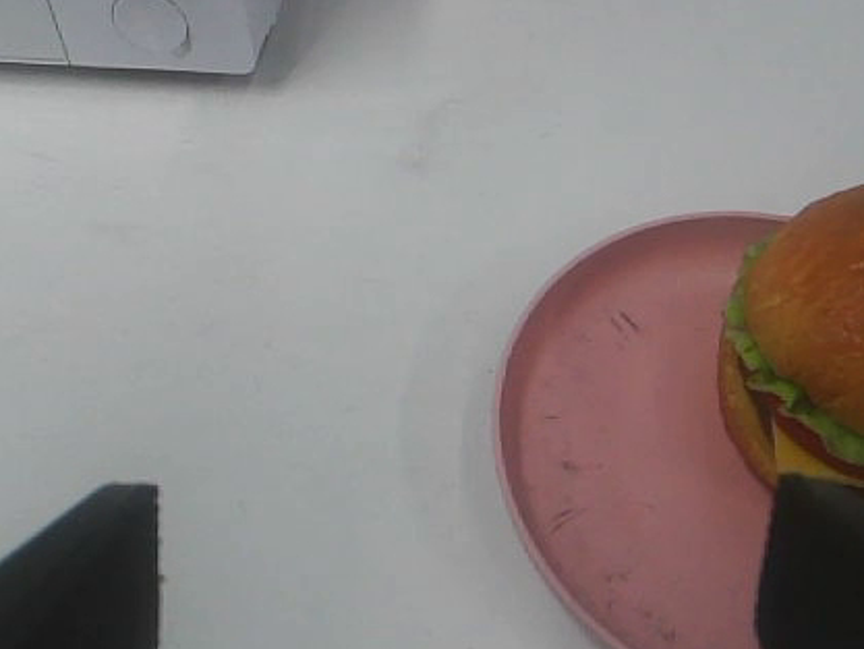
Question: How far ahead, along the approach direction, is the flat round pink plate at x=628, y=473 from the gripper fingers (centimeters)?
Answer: 23.2 centimeters.

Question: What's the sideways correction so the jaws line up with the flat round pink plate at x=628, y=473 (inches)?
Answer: 2.6 inches to the right.

